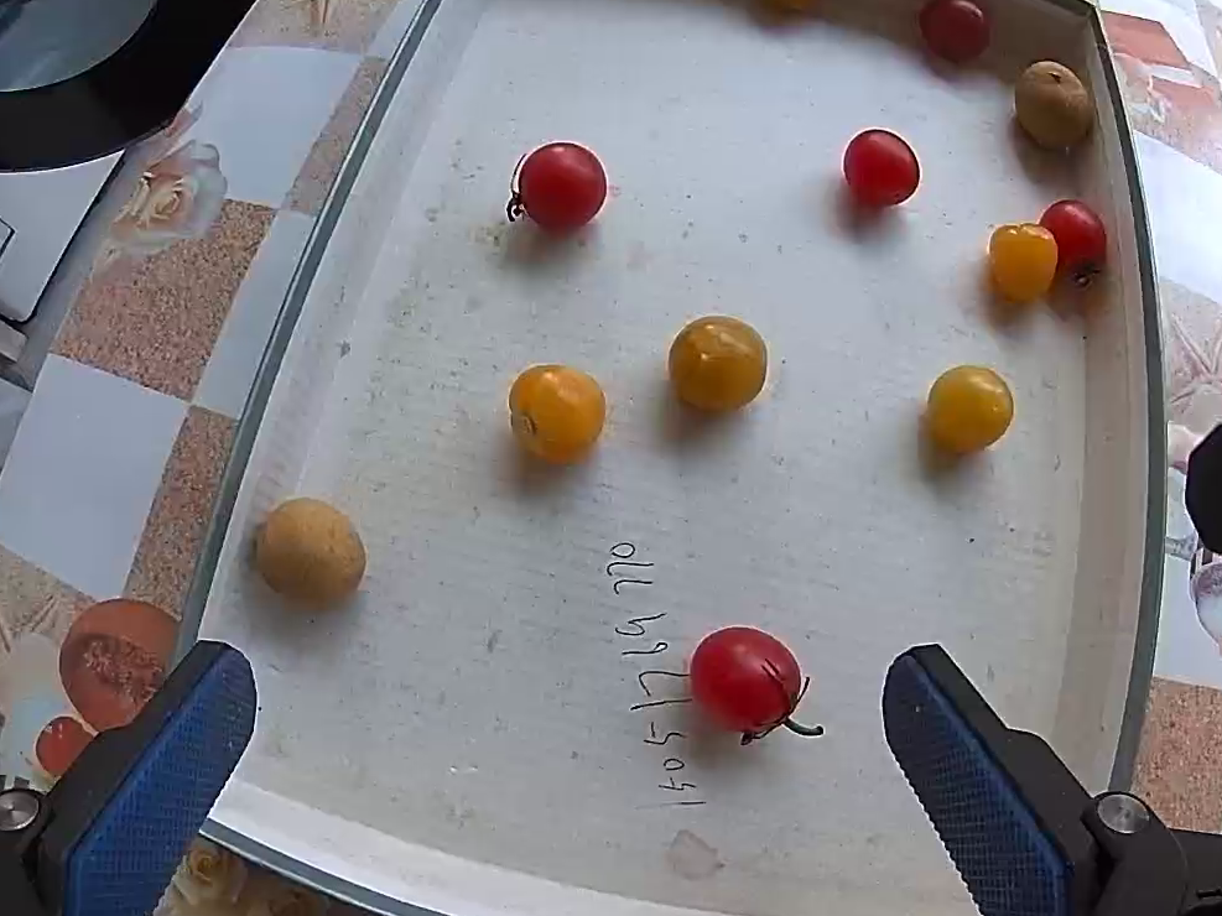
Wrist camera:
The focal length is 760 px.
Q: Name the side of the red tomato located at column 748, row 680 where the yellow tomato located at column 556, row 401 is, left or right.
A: Left.
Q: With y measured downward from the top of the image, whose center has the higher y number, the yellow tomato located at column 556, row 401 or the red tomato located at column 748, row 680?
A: The red tomato.
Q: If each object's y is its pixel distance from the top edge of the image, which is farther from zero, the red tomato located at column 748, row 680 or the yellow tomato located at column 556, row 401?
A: The red tomato.
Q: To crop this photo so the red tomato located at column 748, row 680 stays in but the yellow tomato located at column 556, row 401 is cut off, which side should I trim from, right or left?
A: Left.
